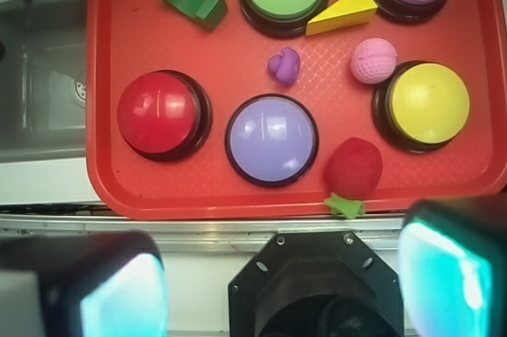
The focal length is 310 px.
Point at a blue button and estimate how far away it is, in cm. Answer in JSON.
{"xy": [270, 137], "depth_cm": 26.5}
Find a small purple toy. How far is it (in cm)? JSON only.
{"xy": [283, 64], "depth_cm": 27.5}
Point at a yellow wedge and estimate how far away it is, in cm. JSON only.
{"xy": [343, 12], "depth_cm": 27.6}
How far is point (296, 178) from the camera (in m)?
0.28
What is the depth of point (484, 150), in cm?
29.9
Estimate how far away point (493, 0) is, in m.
0.30
